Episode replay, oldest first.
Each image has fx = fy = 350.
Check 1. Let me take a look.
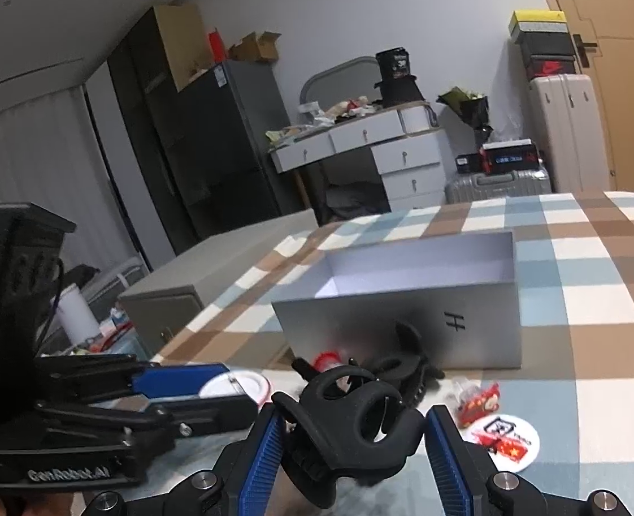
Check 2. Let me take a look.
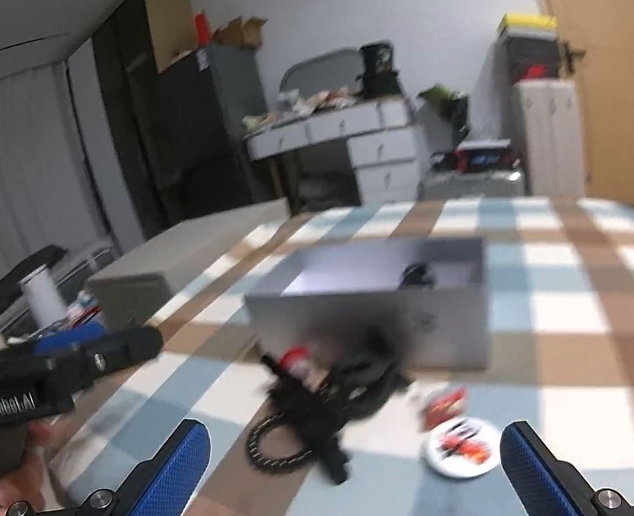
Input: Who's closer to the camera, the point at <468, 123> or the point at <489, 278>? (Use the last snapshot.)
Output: the point at <489, 278>
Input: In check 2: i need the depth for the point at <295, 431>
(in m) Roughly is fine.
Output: about 0.2 m
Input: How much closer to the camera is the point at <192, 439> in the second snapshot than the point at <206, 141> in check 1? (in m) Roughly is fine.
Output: 2.1 m
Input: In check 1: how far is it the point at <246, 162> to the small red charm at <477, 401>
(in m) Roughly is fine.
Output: about 2.1 m
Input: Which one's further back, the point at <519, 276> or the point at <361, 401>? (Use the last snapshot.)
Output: the point at <519, 276>
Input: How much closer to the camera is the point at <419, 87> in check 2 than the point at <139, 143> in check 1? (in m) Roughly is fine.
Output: 0.7 m
